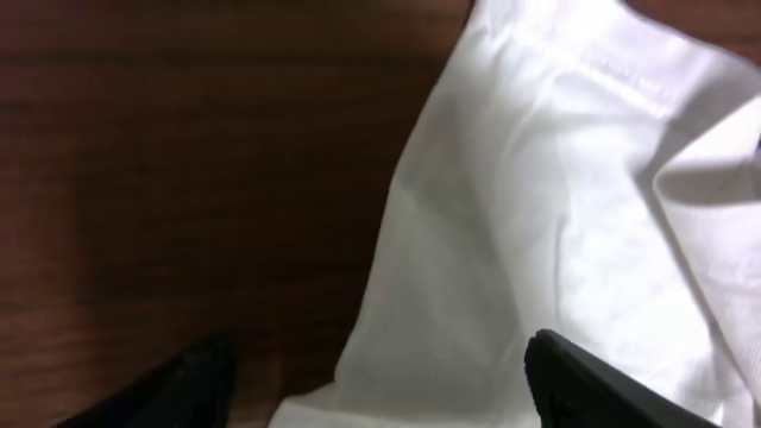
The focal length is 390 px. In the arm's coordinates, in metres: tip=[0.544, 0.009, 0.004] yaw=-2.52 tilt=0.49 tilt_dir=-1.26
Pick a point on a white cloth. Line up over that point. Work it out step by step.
White cloth: pixel (572, 226)
Going straight down, the gripper lands at: (373, 338)
Gap right in the picture ≈ 0.059 m
Gap up in the picture ≈ 0.030 m
Picture right, in the arm's axes = (cos(yaw), sin(yaw)) = (cos(-2.52), sin(-2.52)) = (-0.813, -0.582)
Picture up, in the arm's axes = (-sin(yaw), cos(yaw)) = (0.582, -0.813)
Move = gap right × picture right + gap up × picture up = 0.059 × (-0.813, -0.582) + 0.030 × (0.582, -0.813) = (-0.031, -0.059) m
Target = tip + move = (0.544, 0.009) + (-0.031, -0.059) = (0.513, -0.050) m
Length of the move = √((-0.031)² + (-0.059)²) = 0.067 m
Lined up to begin with (within 0.02 m)? 0.067 ≥ 0.02, so no
